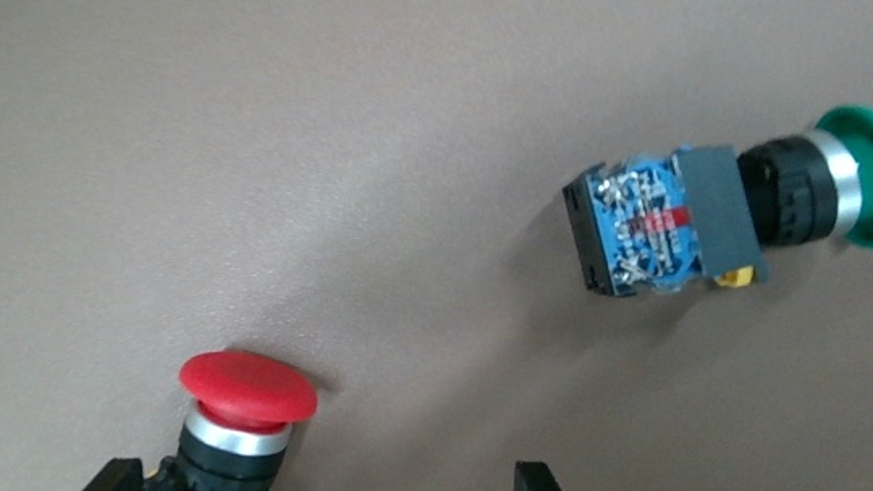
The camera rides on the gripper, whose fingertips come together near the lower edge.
Operator: by how far is the red button above or below the gripper axis in the wrist cam image
In millimeters, please. Format: JSON Count down as positive.
Robot: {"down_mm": -21}
Operator: In this picture, the red button is left of the gripper or right? Format: JSON
Robot: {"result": "left"}
Operator: Estimate depth: the red button. In millimeters, please. Format: JSON
Robot: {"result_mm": 167}
